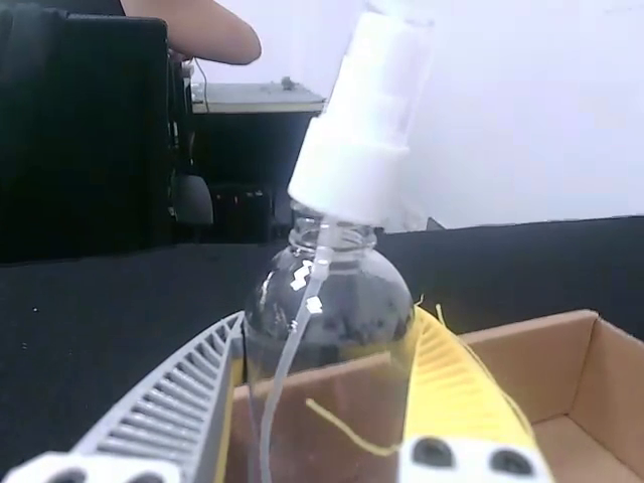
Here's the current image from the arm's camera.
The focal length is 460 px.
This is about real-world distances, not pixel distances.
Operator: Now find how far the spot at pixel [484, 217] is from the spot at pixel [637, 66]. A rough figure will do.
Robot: 48 cm.
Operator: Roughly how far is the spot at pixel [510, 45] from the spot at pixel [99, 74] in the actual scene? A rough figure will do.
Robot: 82 cm.
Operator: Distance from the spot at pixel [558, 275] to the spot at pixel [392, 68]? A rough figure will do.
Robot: 31 cm.
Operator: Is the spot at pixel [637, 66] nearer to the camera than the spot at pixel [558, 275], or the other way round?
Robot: The spot at pixel [558, 275].
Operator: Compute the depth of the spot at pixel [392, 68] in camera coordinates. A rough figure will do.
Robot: 9 cm.
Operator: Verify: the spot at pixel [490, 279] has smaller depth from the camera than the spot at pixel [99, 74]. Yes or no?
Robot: Yes.
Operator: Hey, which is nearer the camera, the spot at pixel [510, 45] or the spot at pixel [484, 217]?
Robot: The spot at pixel [510, 45].
